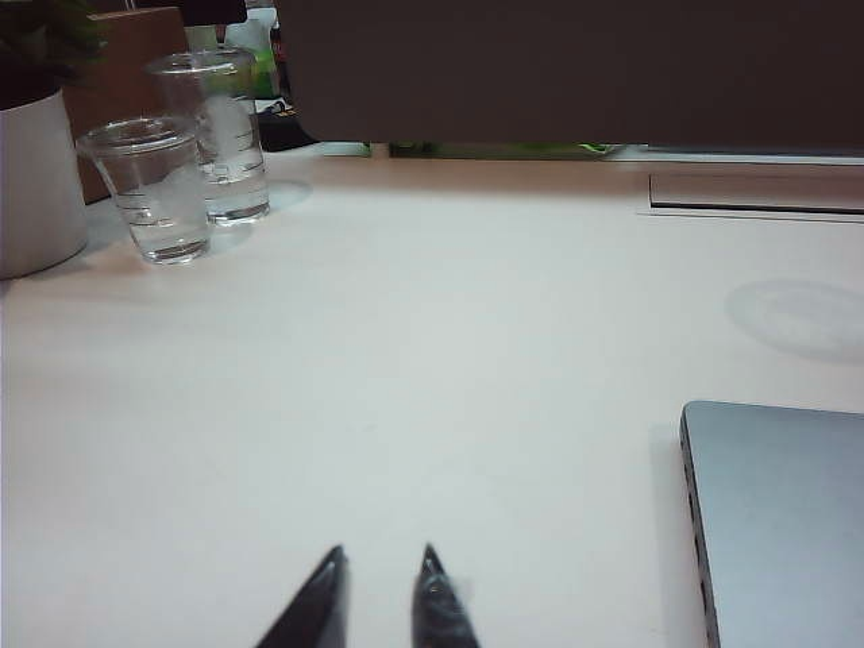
**Tell me the sideways distance I'd have to cover to line up with the slim silver-grey laptop near (x=785, y=520). Use millimeters. Number only. Positive means right.**
140

**Measured only along the gripper's pointing direction, how far away from the fingertips is the slim silver-grey laptop near (x=785, y=520), in millimeters? Number only.**
109

